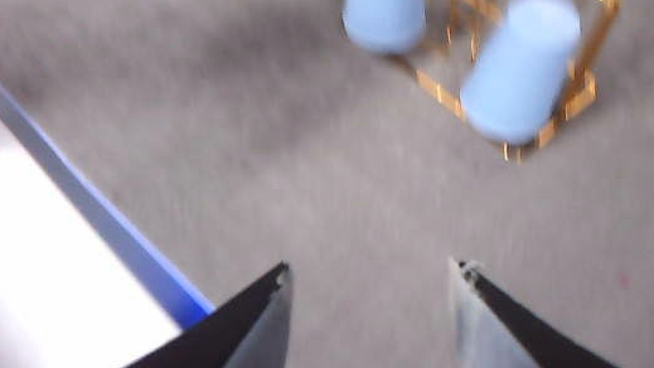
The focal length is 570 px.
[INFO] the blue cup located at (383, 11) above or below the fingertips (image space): above
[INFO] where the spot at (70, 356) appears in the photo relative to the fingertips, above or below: below
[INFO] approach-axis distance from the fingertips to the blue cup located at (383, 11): 0.415 metres
